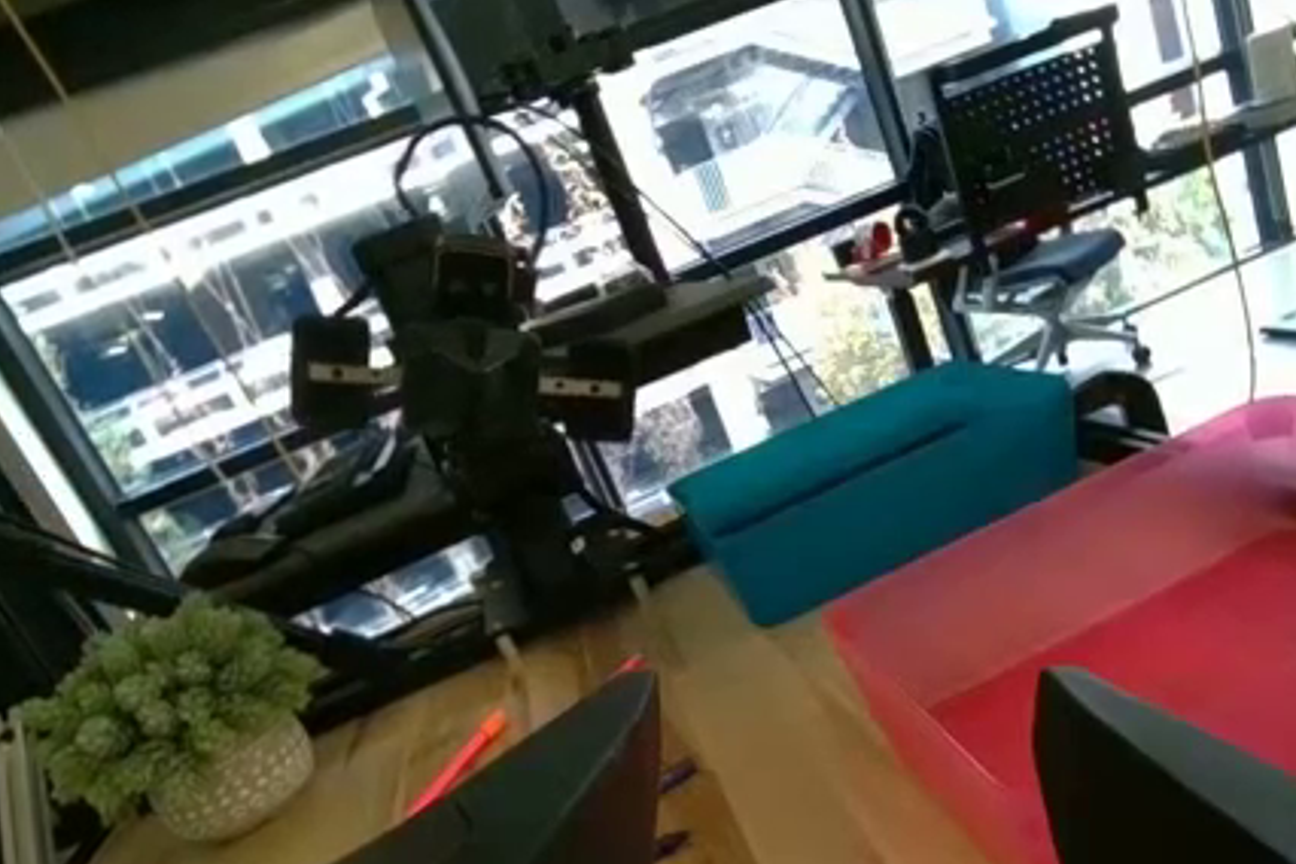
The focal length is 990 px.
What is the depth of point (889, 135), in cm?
335.9
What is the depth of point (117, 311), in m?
3.025
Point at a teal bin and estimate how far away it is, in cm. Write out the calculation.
Pixel: (935, 457)
Edges: (709, 561), (1069, 397)
Size in the image = √((1069 − 709)² + (561 − 397)²) = 396 px
Actual size ≈ 25.6 cm
Depth = focal length × actual size / size in the image = 990 × 25.6 / 396 = 64.0 cm
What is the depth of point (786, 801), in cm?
43.7
